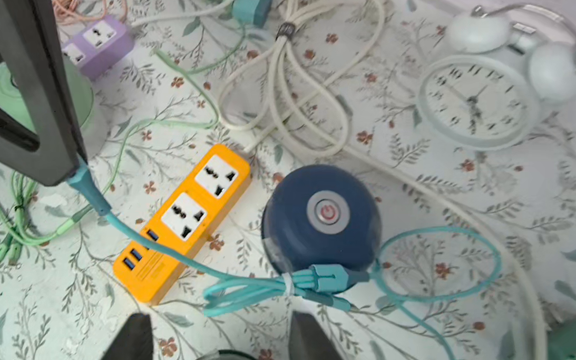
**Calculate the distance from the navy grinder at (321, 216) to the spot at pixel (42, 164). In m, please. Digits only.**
0.187

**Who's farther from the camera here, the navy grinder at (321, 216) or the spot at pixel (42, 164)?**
navy grinder at (321, 216)

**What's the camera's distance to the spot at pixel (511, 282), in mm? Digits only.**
388

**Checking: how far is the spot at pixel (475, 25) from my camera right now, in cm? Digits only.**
33.1

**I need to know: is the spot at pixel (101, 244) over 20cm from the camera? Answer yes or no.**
Yes

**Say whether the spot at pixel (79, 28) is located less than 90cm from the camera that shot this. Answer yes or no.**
Yes

